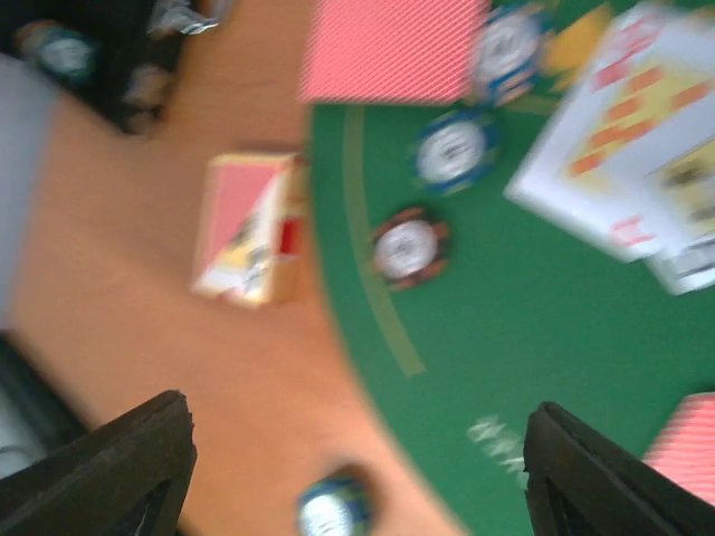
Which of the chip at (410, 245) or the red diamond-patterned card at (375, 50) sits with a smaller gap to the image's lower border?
the chip
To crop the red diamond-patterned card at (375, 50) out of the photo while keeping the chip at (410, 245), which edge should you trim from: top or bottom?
top
